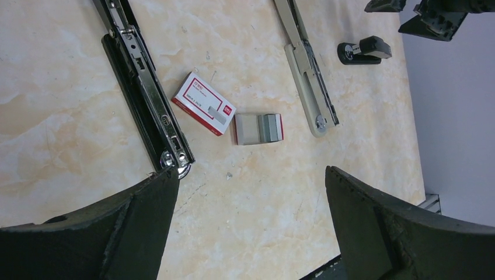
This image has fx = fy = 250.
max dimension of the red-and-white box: 7 centimeters
